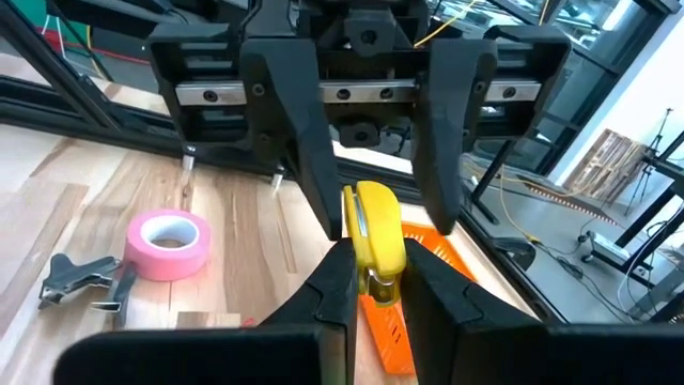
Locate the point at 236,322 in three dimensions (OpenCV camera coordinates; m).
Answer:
(-0.085, 0.098, 0.260)

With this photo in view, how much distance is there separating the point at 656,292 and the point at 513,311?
10.992 ft

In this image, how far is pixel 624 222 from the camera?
3738mm

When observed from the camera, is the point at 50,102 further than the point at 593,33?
No

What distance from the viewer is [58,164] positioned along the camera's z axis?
0.324m

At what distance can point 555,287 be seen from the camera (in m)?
2.504

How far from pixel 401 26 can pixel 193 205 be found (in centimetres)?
27.9

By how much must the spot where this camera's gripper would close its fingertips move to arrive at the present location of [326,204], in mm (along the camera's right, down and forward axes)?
(-18, -15, 1)

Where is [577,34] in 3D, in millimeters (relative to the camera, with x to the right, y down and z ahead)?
(2637, -1827, 3963)

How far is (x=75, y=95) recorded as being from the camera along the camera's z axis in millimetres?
349

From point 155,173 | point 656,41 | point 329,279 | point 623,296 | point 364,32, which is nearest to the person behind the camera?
point 329,279

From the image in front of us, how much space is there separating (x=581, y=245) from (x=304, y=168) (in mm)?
3983

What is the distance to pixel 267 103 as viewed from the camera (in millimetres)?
146

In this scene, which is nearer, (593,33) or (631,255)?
(631,255)

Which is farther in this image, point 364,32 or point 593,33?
point 593,33

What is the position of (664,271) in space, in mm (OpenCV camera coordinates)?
(2709, 677, 2952)

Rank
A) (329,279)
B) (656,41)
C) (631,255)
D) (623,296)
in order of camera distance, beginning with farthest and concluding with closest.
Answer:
(656,41) > (631,255) > (623,296) > (329,279)

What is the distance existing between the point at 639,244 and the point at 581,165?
136.5 centimetres

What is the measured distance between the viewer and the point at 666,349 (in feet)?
0.118

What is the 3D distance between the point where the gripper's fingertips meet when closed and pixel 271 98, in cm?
7.9

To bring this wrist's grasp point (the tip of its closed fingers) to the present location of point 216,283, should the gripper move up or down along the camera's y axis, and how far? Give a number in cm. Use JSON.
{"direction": "down", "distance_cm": 5.6}

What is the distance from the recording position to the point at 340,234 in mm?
110

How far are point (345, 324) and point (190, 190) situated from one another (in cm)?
35.4

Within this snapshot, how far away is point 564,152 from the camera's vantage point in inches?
174.29

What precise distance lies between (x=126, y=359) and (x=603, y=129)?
16.976ft

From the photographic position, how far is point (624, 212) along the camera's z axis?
395.6 cm

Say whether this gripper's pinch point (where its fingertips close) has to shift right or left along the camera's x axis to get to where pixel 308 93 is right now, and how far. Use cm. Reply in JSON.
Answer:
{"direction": "left", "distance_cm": 2.6}
